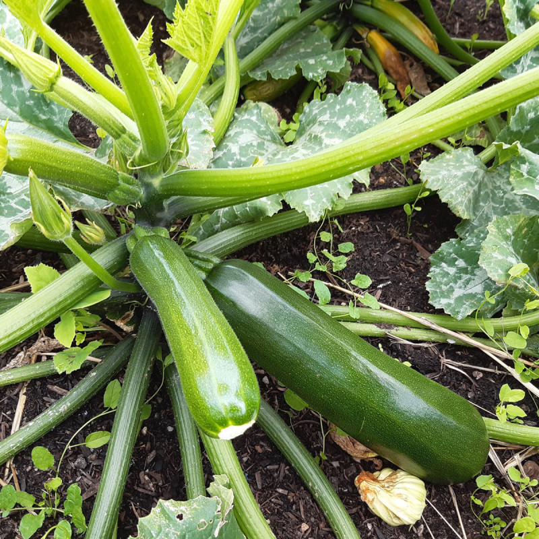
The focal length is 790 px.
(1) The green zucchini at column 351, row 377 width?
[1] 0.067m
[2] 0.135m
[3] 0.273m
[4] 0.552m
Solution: [1]
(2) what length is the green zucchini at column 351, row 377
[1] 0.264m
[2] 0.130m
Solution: [1]
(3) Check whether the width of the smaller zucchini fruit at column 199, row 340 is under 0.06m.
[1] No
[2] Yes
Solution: [2]
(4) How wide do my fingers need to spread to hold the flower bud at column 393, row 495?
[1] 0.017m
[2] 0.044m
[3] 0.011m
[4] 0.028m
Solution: [2]
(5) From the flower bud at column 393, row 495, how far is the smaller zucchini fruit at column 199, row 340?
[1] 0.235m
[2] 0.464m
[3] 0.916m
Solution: [1]
